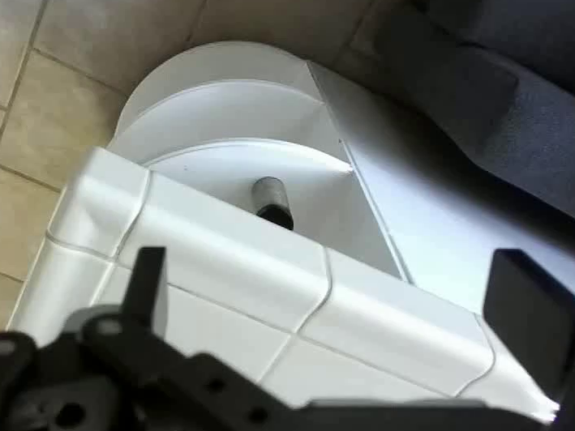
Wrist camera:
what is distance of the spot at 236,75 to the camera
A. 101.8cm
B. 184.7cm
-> A
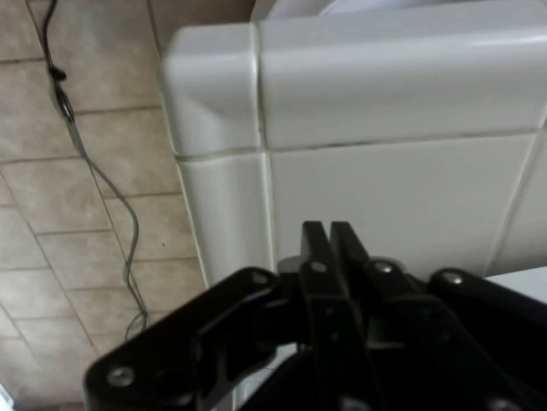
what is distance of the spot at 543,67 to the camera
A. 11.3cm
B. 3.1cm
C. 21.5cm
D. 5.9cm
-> C
